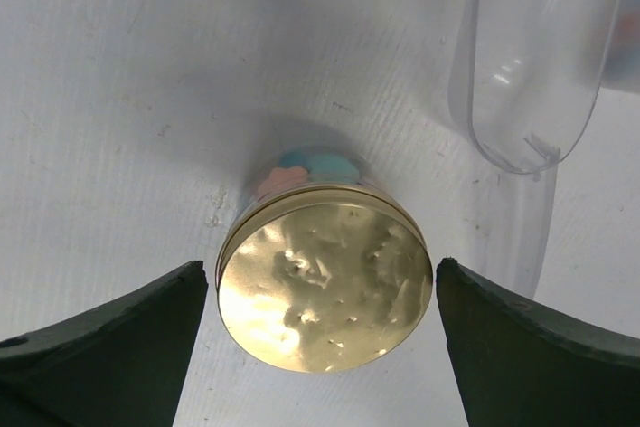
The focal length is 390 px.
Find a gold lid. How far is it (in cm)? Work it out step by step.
Location: (324, 266)
Edge pixels: (217, 279), (431, 279)
Span in pixels = 431 - 217 = 214 px
Physical span ≈ 8.0 cm
Depth = focal length · physical span / span in pixels = 390 · 8.0 / 214 = 14.6 cm
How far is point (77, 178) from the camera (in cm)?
18.9
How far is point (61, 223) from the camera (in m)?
0.20
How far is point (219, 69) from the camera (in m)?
0.17
